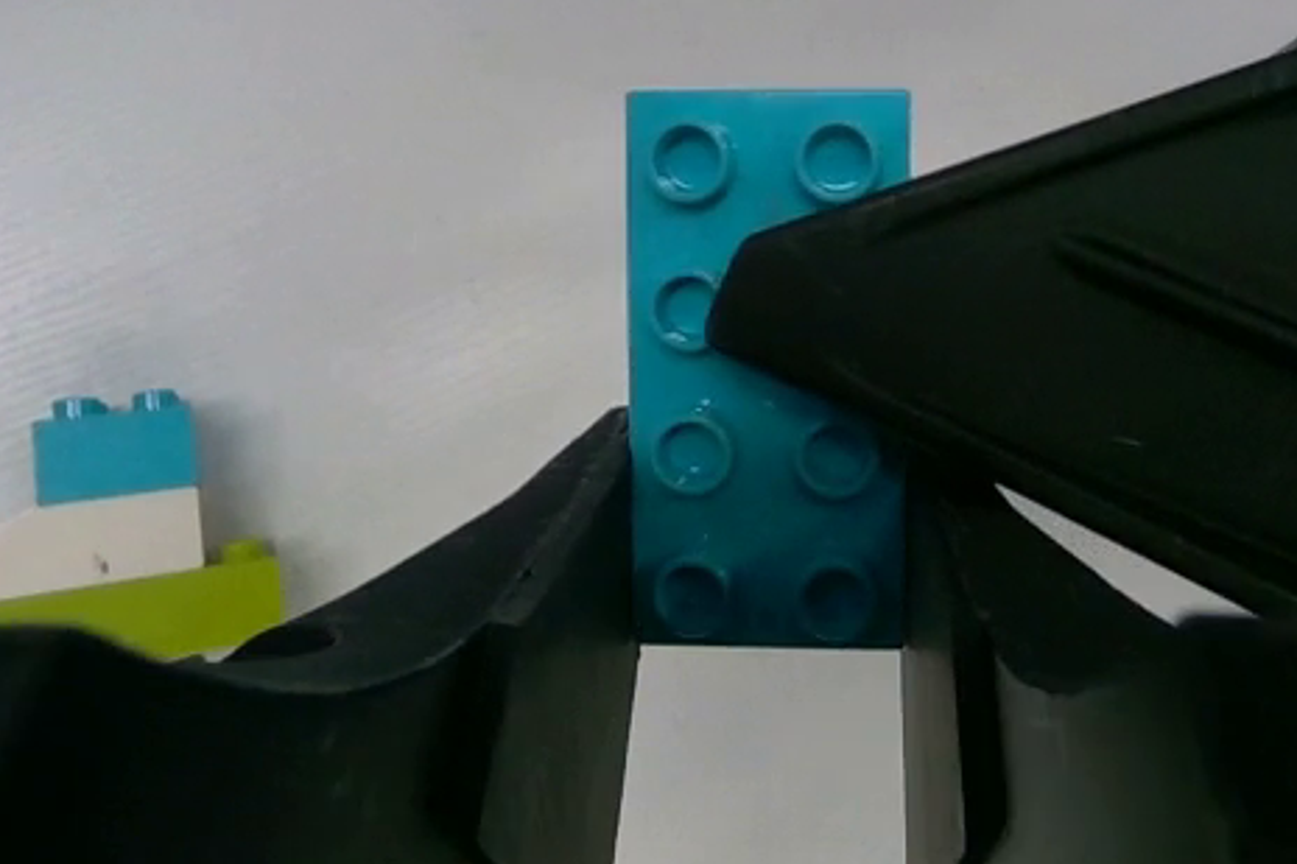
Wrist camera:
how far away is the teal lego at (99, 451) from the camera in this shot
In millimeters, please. 246
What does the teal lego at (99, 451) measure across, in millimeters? 20
